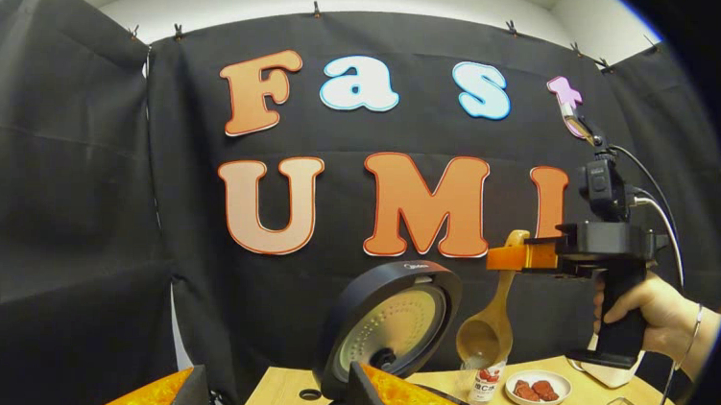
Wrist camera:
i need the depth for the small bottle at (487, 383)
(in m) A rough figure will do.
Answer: 0.55 m
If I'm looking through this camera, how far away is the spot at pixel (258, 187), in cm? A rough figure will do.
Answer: 86 cm
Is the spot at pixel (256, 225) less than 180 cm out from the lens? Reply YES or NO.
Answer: YES
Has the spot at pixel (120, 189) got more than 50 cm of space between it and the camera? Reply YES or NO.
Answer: YES
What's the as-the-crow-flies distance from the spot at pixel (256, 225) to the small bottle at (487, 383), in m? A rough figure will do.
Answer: 0.78 m
